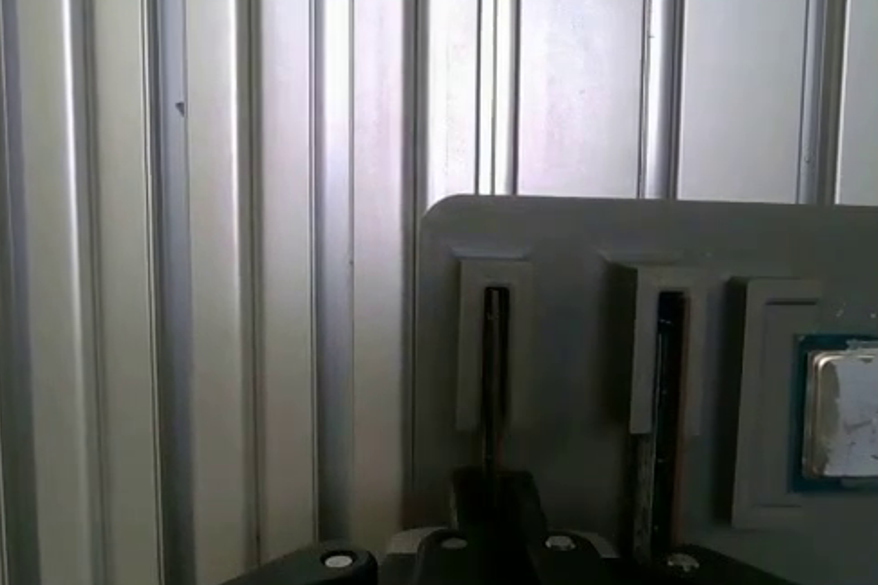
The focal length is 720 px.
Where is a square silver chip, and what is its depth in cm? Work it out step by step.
Pixel: (875, 398)
Endpoints: (876, 345), (876, 479)
Span in the image = 479 − 345 = 134 px
True span ≈ 3.1 cm
Depth = focal length × true span / span in the image = 720 × 3.1 / 134 = 16.7 cm
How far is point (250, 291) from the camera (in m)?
0.174
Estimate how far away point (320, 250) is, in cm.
17.3
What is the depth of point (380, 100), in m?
0.170
